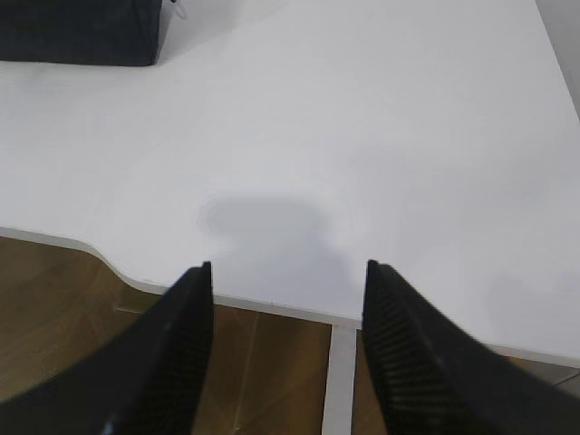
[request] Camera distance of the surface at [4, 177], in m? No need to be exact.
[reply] Approximately 0.38m.
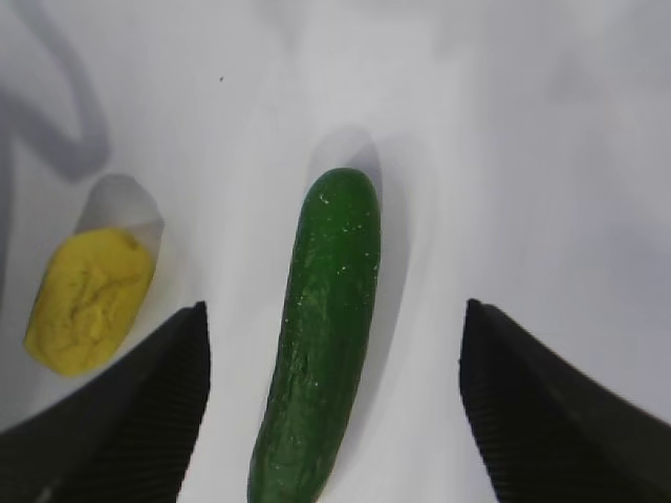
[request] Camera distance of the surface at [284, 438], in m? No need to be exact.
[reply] Approximately 0.23m.
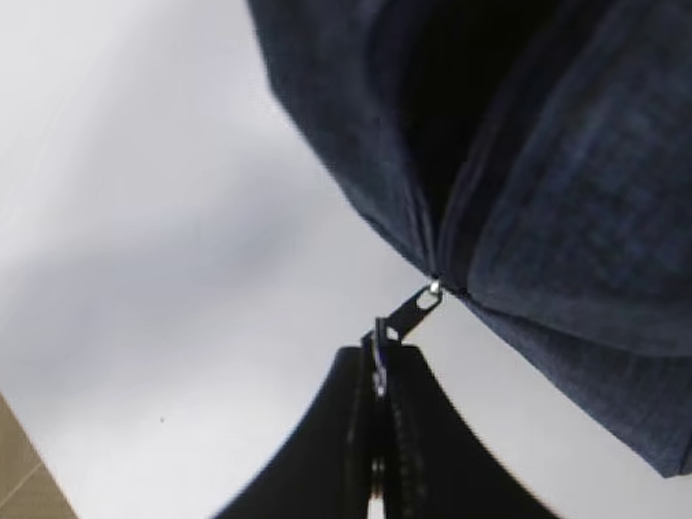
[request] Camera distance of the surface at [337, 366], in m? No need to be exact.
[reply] Approximately 0.11m.
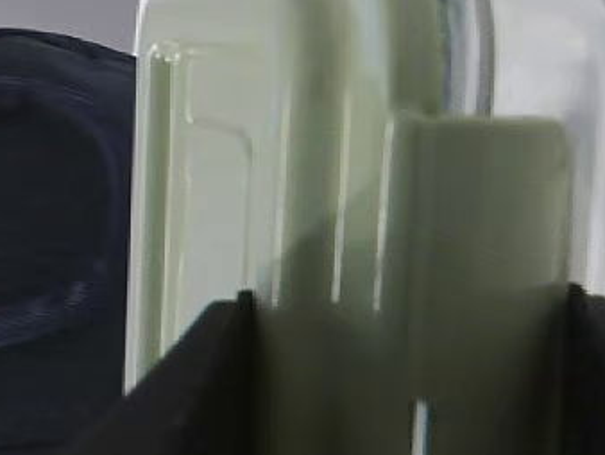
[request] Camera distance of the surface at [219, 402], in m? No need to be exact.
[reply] Approximately 0.10m.
